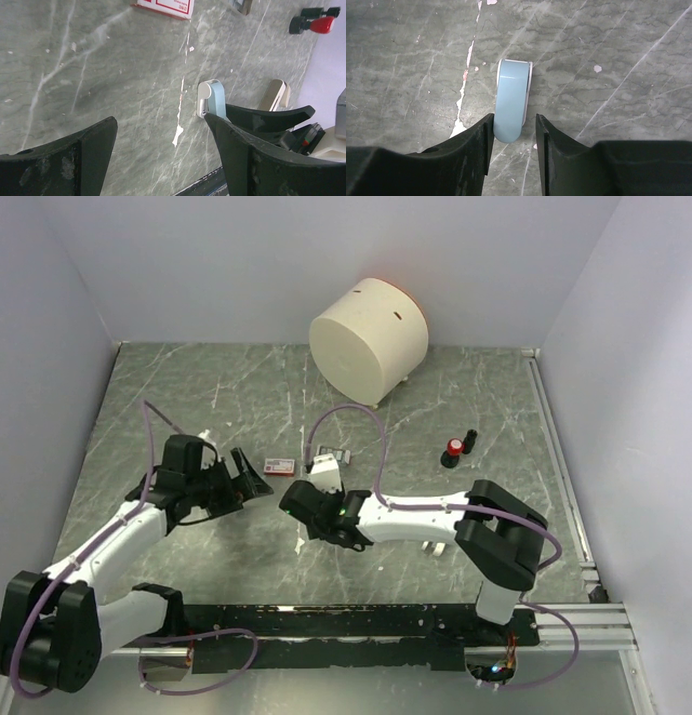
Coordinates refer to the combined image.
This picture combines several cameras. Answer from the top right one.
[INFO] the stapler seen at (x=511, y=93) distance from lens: 13.4 centimetres.
